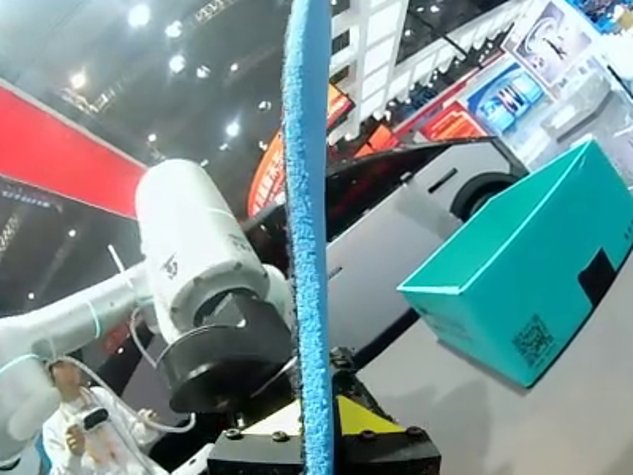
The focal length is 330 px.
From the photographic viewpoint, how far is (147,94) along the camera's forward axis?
4.933 m

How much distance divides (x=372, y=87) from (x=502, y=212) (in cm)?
705.5

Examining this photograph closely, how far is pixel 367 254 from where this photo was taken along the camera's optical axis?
8.510ft

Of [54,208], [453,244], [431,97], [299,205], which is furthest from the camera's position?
[431,97]

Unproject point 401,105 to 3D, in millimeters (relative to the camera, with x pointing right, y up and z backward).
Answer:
(1831, 2962, -6883)

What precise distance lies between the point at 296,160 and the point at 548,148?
637.0 cm

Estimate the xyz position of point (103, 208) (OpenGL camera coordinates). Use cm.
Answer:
(-389.9, 64.9, -529.1)

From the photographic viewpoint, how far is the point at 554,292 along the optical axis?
28.9cm

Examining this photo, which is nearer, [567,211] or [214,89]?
[567,211]

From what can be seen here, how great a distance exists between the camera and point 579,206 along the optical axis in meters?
0.300

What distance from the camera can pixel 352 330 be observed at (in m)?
2.523

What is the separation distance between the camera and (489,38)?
627.8 centimetres

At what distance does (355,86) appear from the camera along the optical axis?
6815mm

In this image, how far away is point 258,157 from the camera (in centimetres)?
675.7

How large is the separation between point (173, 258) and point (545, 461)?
353mm

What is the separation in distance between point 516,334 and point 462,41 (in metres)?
8.420

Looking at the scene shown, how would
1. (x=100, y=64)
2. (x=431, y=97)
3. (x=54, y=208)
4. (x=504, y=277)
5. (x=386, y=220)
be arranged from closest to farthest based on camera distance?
(x=504, y=277) → (x=386, y=220) → (x=100, y=64) → (x=54, y=208) → (x=431, y=97)

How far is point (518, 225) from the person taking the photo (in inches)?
24.11

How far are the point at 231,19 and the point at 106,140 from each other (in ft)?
9.876

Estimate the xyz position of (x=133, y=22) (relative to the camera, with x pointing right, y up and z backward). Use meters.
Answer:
(-2.862, 3.505, -3.945)

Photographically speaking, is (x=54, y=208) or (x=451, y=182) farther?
(x=54, y=208)

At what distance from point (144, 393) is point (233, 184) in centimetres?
481.9
